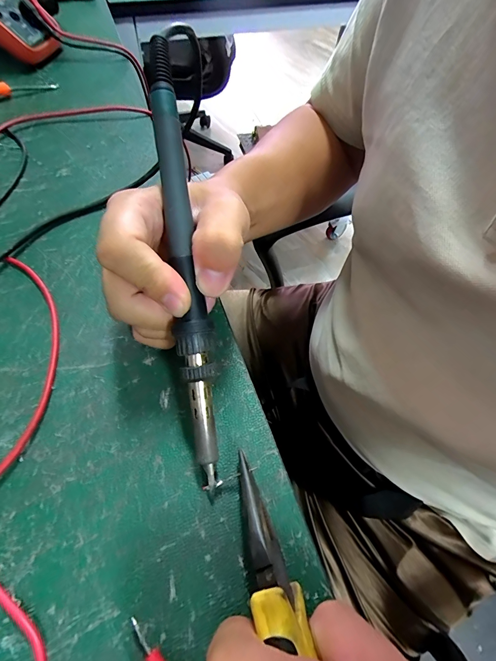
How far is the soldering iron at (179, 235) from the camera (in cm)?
17.8
